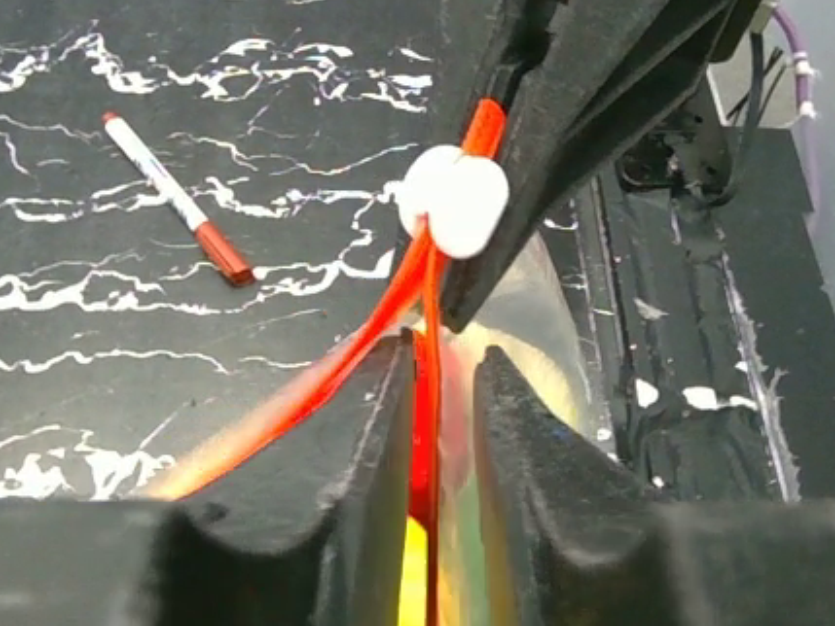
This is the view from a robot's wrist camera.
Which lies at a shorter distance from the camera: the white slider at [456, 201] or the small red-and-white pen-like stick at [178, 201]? the white slider
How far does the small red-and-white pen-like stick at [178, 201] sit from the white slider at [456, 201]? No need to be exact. Somewhere around 37 centimeters.
